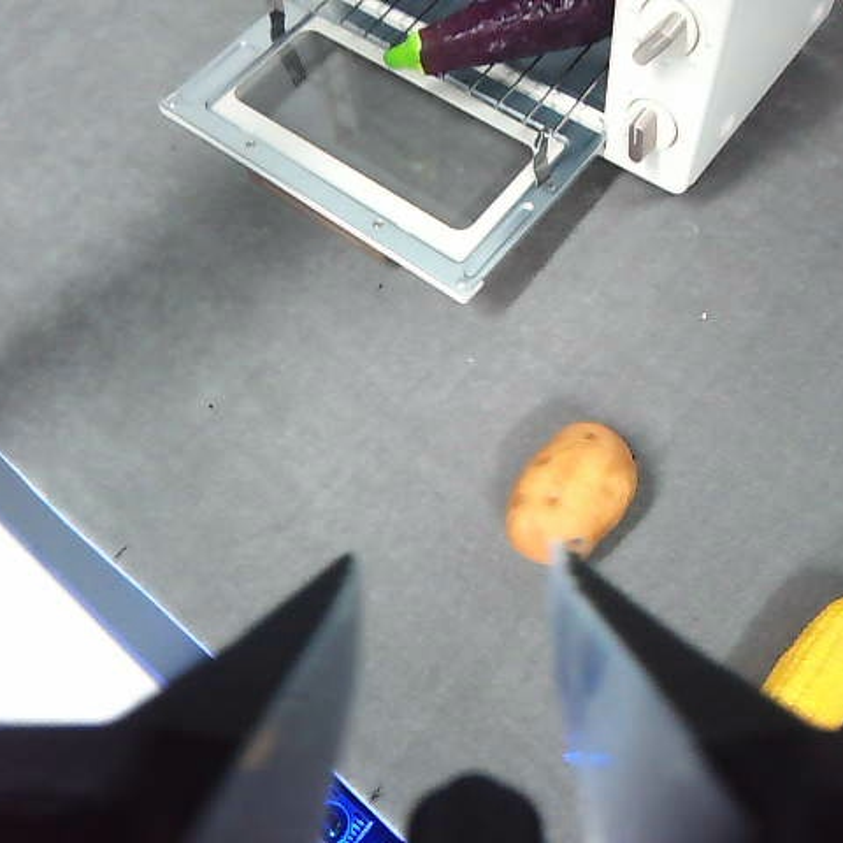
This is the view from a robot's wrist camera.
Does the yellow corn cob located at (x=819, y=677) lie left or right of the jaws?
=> From what I can see, right.
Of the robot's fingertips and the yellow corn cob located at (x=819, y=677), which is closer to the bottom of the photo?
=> The yellow corn cob located at (x=819, y=677) is closer to the bottom edge than the robot's fingertips.
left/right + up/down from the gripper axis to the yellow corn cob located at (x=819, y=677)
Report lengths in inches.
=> Move the gripper 7.2in right and 7.8in down.
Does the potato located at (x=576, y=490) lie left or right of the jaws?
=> From what I can see, right.
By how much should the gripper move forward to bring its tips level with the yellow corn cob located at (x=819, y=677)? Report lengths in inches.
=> Approximately 8.5in.
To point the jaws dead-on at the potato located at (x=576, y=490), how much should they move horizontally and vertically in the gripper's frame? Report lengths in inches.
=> Shift 2.5in right and 4.8in down.
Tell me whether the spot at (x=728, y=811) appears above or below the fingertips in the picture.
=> In the picture, the spot at (x=728, y=811) is below the fingertips.
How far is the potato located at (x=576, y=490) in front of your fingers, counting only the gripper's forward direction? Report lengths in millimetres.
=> Around 277mm to go.
